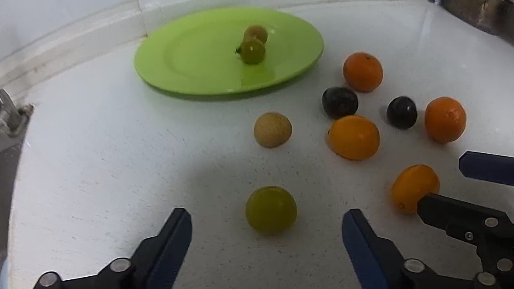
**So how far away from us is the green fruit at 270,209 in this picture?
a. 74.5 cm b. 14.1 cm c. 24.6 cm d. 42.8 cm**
b

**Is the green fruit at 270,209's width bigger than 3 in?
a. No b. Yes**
a

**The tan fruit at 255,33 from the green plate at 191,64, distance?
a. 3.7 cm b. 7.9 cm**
b

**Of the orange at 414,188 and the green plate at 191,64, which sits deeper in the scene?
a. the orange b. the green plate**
b

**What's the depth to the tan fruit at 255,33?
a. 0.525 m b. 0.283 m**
b

